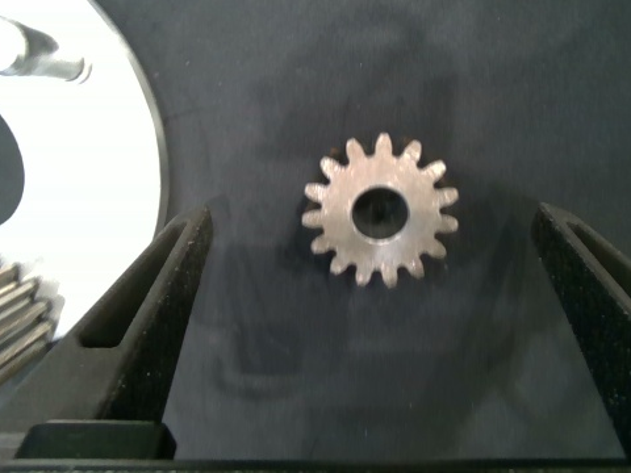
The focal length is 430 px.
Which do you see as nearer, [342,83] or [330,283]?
[342,83]

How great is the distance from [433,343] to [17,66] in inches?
5.75

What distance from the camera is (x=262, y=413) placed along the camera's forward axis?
0.556ft

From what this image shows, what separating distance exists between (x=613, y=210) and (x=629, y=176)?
1.1cm

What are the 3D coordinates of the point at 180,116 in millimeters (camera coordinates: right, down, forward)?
(-42, -38, 135)

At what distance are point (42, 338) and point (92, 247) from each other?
3.9cm

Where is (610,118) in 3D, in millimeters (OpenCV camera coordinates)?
(88, -35, 122)

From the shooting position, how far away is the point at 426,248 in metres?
0.115

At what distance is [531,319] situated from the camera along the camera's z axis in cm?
14.5

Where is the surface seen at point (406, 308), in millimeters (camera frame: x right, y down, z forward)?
(32, 25, 148)

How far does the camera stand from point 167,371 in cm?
9.4

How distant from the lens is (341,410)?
16.6 centimetres

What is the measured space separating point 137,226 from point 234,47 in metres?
0.064

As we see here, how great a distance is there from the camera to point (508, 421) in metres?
0.159

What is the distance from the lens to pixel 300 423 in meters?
0.169

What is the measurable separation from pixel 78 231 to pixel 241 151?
6.1 cm

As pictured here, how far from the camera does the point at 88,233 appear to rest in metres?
0.143

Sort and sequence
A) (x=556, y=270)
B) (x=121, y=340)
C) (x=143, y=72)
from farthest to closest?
(x=143, y=72)
(x=556, y=270)
(x=121, y=340)

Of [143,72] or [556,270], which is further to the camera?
[143,72]

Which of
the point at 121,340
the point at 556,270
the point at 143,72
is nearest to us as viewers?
the point at 121,340

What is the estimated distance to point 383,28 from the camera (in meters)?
0.122

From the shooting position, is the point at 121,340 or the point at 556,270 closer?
the point at 121,340
